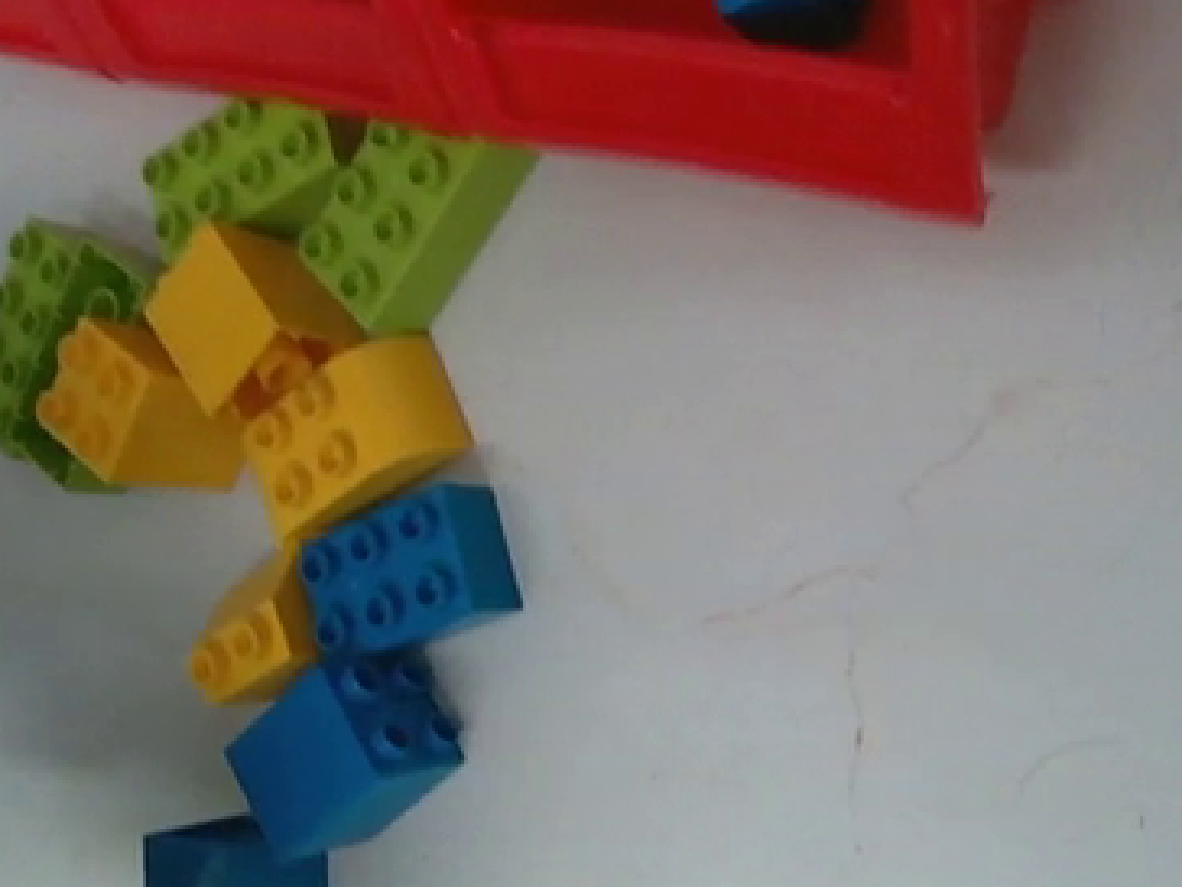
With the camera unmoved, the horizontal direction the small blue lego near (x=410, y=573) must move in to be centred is right.
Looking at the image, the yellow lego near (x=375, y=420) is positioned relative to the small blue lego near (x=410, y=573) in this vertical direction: up.
